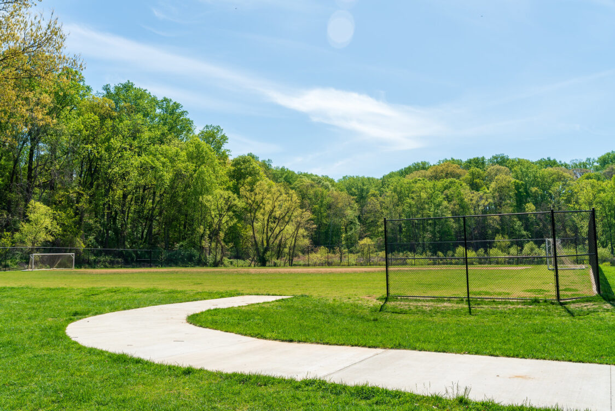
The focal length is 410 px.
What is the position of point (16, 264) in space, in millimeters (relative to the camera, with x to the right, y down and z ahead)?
(-26169, 5342, 36750)

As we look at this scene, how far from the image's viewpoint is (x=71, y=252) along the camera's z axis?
4191 centimetres

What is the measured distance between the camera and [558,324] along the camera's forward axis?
28.8ft

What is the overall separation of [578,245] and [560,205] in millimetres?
48702

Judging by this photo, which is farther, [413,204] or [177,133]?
[413,204]

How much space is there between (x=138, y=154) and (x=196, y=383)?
55.4 metres

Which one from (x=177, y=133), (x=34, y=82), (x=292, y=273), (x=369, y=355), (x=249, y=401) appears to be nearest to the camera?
(x=249, y=401)

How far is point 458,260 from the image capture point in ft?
94.4

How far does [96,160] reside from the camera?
49750 millimetres

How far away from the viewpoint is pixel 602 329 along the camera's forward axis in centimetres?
809

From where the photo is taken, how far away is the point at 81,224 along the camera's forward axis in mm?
46781

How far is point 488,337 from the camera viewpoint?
24.9 feet

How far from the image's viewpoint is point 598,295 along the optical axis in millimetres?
11789

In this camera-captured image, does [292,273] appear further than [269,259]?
No

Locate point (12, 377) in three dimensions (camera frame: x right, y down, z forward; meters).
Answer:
(-4.01, 2.34, 5.55)

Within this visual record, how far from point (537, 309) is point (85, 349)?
10508mm

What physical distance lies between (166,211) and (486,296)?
51.7 m

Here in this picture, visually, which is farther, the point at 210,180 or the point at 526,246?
the point at 210,180

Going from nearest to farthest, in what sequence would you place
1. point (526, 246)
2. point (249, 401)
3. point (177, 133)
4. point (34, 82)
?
point (249, 401) → point (34, 82) → point (526, 246) → point (177, 133)

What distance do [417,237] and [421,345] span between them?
202 ft

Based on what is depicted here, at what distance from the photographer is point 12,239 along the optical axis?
131ft

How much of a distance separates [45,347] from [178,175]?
1961 inches

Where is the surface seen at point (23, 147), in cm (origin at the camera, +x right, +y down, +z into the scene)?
(-3004, -617, 4325)
